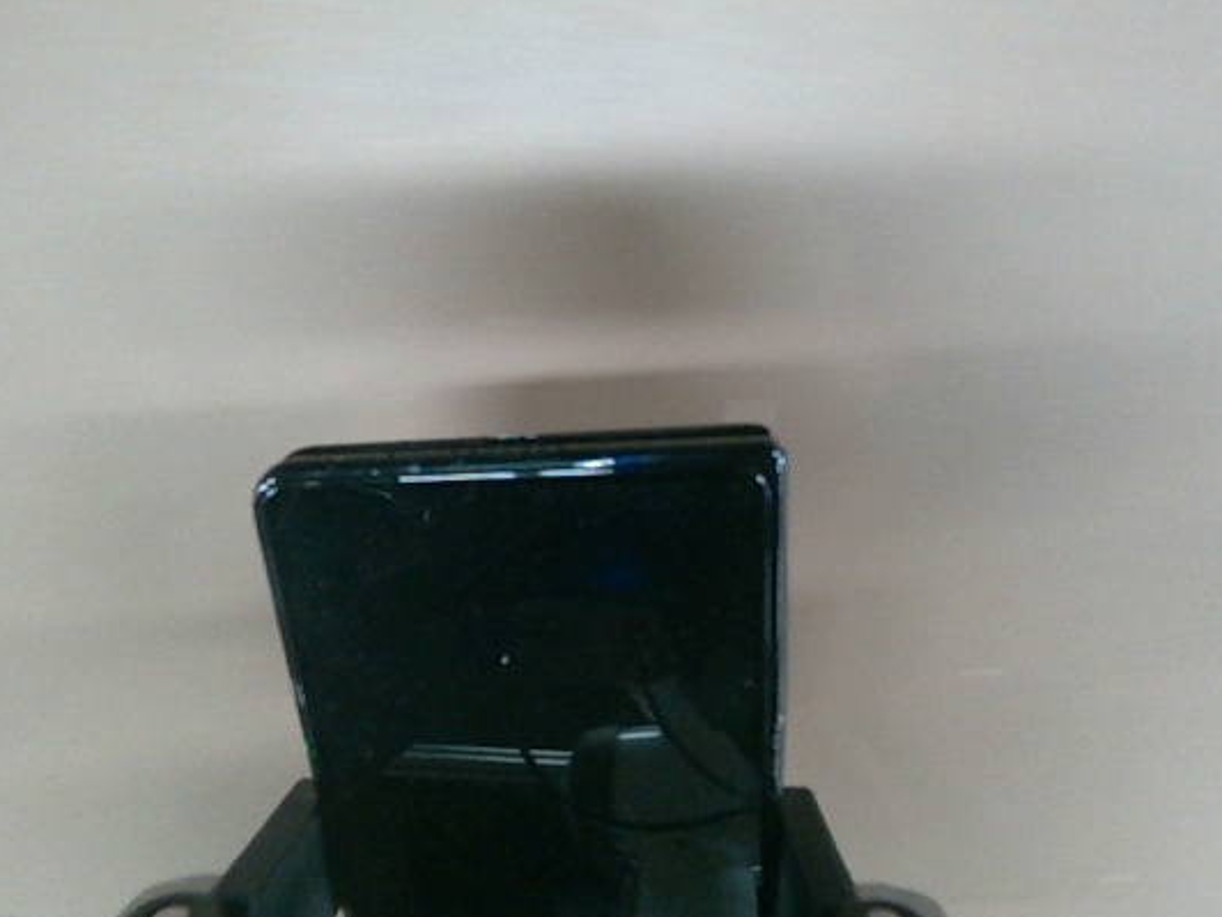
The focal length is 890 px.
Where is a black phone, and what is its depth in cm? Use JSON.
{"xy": [531, 623], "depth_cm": 12.5}
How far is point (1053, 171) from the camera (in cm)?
18.3
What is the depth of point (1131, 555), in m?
0.214
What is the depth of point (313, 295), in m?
0.192
